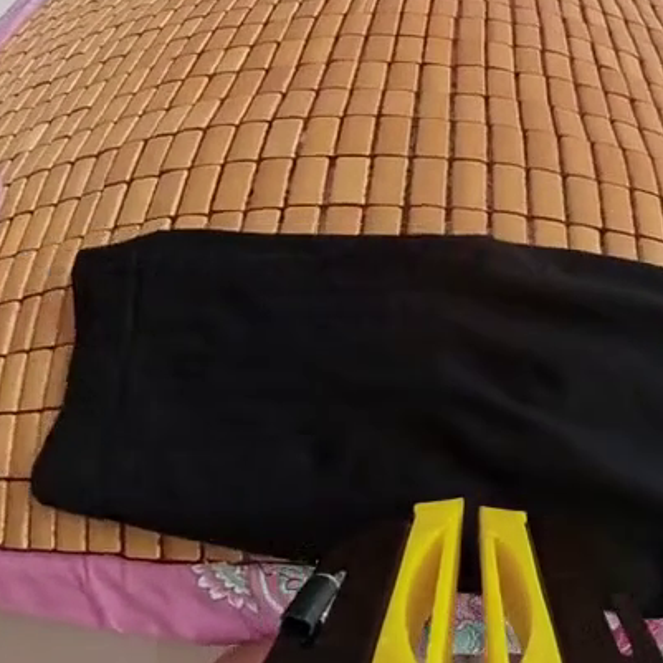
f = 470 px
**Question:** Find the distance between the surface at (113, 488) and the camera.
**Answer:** 0.231 meters

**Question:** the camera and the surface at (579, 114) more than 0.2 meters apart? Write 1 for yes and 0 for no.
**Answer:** 1

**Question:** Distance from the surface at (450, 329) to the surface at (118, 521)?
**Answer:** 0.198 meters

